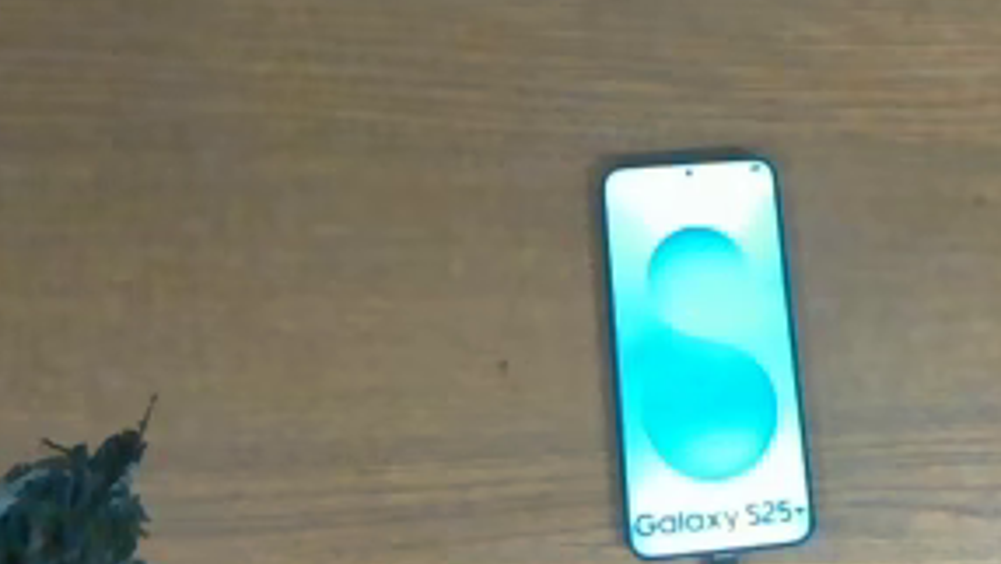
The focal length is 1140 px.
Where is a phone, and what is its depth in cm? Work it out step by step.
Location: (715, 460)
Edges: (683, 159), (722, 550)
Size in pixels = √((722 − 683)² + (550 − 159)²) = 393 px
Physical size ≈ 15.9 cm
Depth = focal length × physical size / size in pixels = 1140 × 15.9 / 393 = 46.1 cm
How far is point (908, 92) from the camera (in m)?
0.518
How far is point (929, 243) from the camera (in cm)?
50.1
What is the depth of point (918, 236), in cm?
50.2
